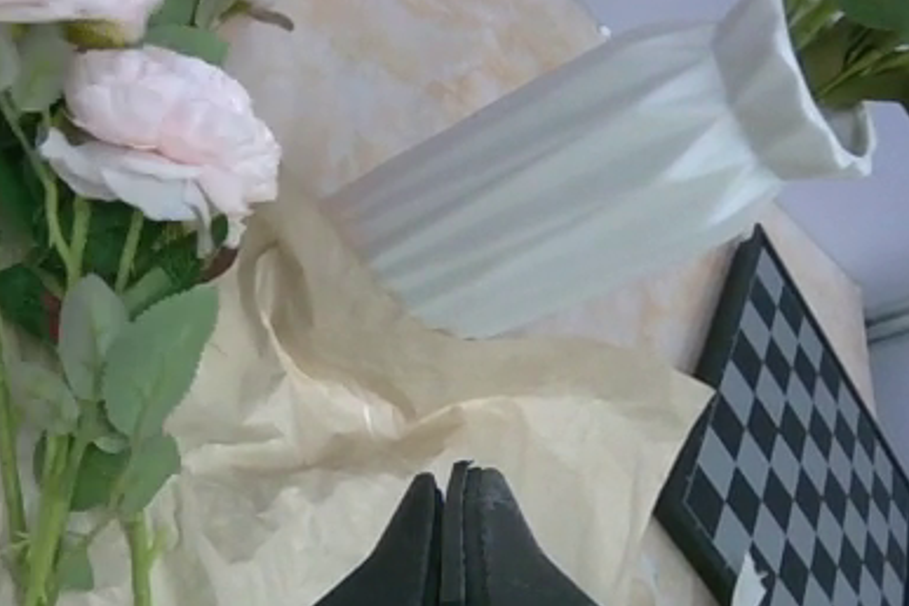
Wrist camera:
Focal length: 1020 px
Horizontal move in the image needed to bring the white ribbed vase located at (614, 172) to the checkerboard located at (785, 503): right.
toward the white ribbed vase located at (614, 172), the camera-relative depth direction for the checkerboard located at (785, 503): closer
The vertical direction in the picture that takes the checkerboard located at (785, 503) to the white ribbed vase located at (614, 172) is up.
